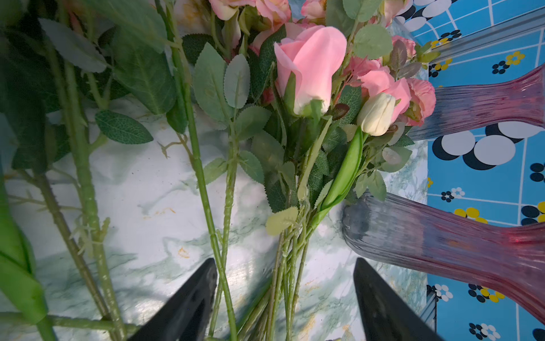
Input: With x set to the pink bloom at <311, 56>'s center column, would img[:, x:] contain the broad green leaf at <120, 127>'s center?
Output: No
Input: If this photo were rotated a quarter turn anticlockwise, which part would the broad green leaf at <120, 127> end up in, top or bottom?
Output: Bottom
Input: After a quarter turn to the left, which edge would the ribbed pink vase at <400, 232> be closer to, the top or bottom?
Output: Top
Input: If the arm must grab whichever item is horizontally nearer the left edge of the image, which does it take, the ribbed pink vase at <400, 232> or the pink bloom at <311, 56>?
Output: The pink bloom
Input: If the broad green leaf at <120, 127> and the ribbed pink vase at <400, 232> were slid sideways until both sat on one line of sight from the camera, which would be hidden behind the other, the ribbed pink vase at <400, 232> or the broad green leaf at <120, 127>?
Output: The ribbed pink vase
